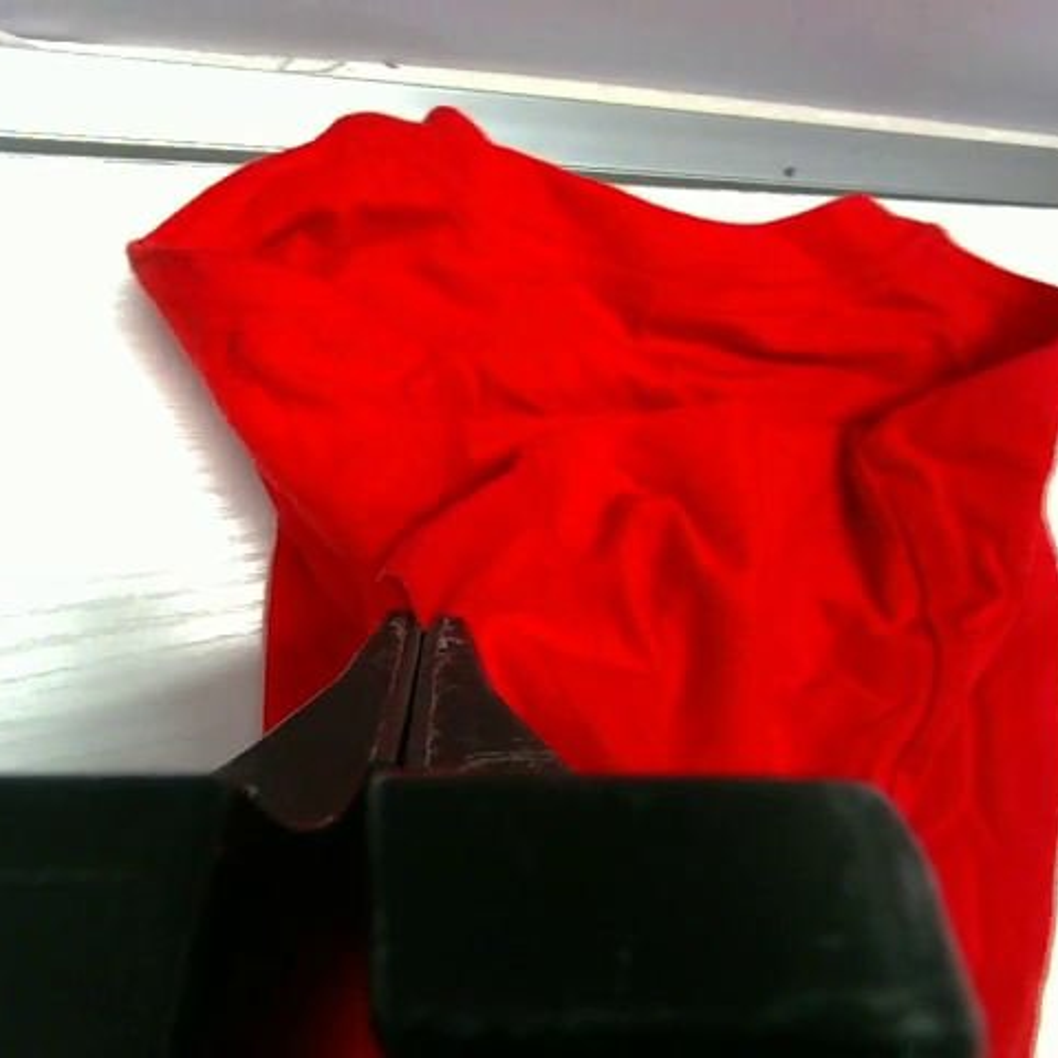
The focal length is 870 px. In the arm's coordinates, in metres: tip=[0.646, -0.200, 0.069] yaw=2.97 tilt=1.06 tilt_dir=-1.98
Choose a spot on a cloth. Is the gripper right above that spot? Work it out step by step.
Cloth: pixel (717, 472)
Going straight down, the gripper lands at: (357, 638)
Error right in the picture ≈ 0.086 m
Error up in the picture ≈ 0.040 m
Picture right, in the arm's axes = (cos(yaw), sin(yaw)) = (cos(2.97), sin(2.97)) = (-0.985, 0.171)
Picture up, in the arm's axes = (-sin(yaw), cos(yaw)) = (-0.171, -0.985)
Move = error right × picture right + error up × picture up = 0.086 × (-0.985, 0.171) + 0.040 × (-0.171, -0.985) = (-0.092, -0.025) m
New position = tip + move = (0.646, -0.200) + (-0.092, -0.025) = (0.554, -0.225) m
Length of the move = √((-0.092)² + (-0.025)²) = 0.095 m
Lined up (within 0.02 m)? 0.095 ≥ 0.02, so no
